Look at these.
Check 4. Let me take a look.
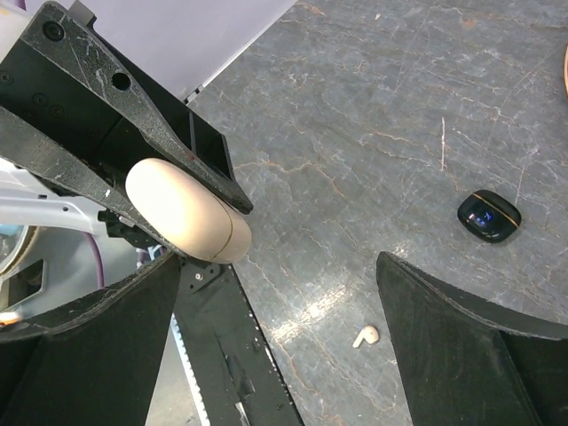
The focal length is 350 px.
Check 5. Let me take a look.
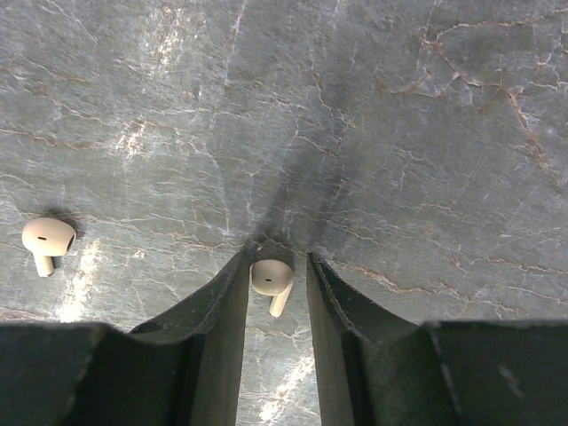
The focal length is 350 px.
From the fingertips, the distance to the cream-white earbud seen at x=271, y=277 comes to 0.7cm.
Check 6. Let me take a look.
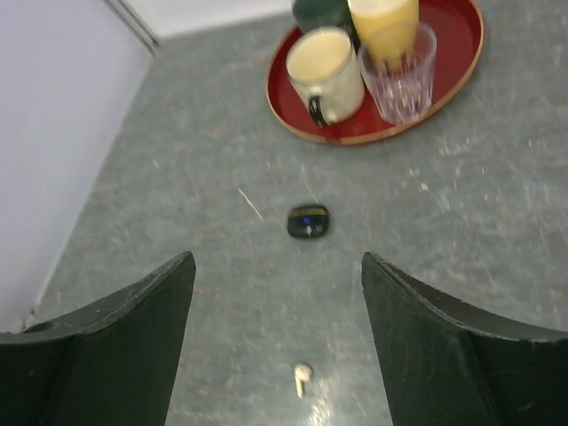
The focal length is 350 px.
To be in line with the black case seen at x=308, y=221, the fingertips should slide 3.5cm to the right.
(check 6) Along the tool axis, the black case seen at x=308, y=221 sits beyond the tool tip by 18.5cm.
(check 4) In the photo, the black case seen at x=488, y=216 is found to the right of the gripper.
